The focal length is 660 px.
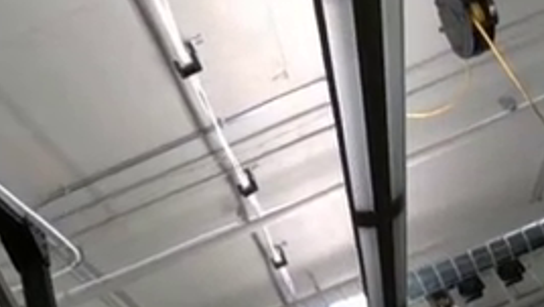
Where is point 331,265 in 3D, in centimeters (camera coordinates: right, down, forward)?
(38.7, 73.8, 429.2)

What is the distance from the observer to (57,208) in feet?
9.89

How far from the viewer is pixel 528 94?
355.3 cm

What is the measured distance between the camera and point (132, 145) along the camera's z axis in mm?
2867

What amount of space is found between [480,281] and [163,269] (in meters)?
2.49

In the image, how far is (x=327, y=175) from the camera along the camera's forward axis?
3.52 meters

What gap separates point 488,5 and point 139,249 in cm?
207.2

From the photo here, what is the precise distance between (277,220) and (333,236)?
503mm

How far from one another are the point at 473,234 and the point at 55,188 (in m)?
2.93

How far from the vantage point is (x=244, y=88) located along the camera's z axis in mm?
2842

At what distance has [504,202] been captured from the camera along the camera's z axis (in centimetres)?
440.6

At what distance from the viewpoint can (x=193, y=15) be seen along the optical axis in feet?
8.11

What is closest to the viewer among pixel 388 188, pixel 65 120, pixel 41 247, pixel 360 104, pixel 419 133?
pixel 41 247

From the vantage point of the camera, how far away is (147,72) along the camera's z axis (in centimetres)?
258.9

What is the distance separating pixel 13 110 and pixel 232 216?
1.40 meters

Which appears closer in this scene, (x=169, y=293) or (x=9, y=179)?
(x=9, y=179)

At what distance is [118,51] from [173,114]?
433mm

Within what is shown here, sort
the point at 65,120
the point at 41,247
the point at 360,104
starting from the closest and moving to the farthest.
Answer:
the point at 41,247 → the point at 360,104 → the point at 65,120

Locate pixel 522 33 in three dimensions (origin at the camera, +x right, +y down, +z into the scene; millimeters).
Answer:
(1150, -541, 3183)

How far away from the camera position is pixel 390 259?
8.666 feet

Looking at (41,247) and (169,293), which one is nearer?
(41,247)

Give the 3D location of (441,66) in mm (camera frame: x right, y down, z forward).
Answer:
(779, -394, 3162)
